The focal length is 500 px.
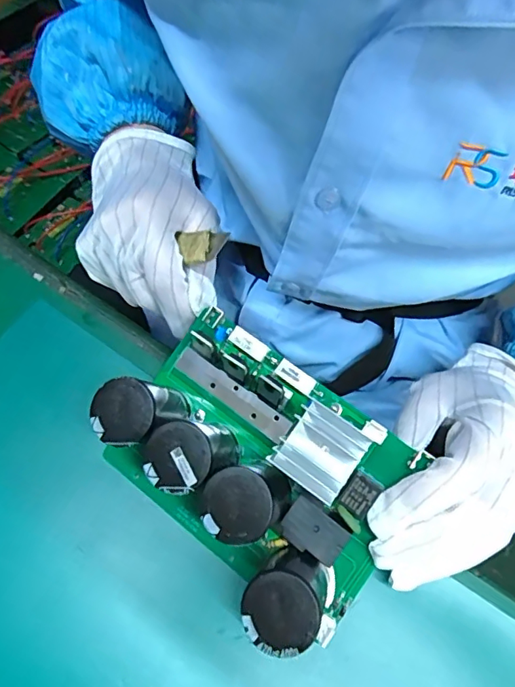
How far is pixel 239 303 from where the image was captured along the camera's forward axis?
15.08 inches

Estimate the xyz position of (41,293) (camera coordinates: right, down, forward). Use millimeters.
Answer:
(-153, -36, 354)

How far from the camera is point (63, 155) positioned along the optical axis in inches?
32.42

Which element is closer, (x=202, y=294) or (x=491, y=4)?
(x=491, y=4)

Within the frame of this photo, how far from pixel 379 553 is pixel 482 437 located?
0.076 meters

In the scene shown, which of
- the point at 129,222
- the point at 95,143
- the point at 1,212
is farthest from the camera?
the point at 1,212

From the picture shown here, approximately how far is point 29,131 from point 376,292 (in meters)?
0.817

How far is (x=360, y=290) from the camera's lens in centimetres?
30.0

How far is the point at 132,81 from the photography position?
0.329 meters

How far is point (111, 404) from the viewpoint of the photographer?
24.5 cm

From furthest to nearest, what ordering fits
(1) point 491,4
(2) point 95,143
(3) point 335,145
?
(2) point 95,143 > (3) point 335,145 > (1) point 491,4

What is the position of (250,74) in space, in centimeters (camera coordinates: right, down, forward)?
(-0.3, -12.4, 23.0)

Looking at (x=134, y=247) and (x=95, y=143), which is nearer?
(x=134, y=247)

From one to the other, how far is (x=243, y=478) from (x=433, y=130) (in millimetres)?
170

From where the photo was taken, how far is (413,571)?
0.802 ft

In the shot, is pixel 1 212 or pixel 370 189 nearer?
pixel 370 189

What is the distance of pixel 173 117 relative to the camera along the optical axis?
35.7 cm

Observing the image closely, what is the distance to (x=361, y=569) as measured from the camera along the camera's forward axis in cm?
25.6

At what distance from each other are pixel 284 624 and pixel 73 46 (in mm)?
366

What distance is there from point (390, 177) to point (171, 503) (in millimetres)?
207

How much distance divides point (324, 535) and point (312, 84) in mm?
204

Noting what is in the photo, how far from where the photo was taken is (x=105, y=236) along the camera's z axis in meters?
0.294

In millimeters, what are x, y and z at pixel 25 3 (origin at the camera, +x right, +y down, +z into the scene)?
(-446, -654, 963)
